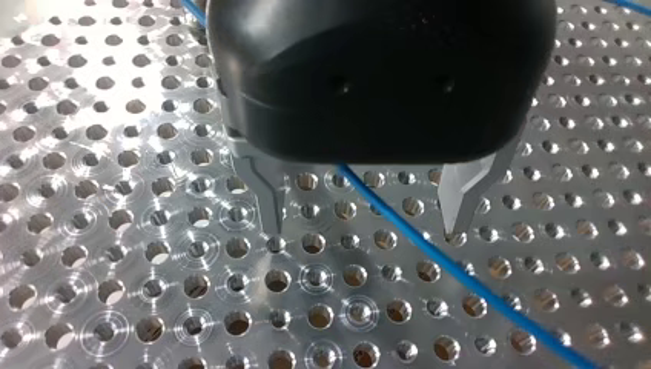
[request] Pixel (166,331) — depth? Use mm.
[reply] 157 millimeters
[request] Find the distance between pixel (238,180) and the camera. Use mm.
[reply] 192 millimeters
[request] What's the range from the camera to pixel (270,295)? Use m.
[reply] 0.166 meters
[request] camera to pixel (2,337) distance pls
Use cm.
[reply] 15.1 centimeters
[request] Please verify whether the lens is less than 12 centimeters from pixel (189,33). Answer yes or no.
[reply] no
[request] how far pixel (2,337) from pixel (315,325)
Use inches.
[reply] 4.0 inches
